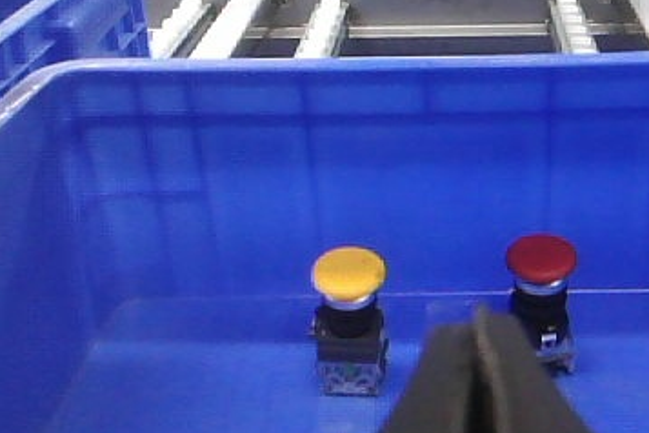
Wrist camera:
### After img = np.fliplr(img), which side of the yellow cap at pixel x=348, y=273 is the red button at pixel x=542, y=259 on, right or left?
left

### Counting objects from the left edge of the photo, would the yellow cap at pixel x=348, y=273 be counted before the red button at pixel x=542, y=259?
yes

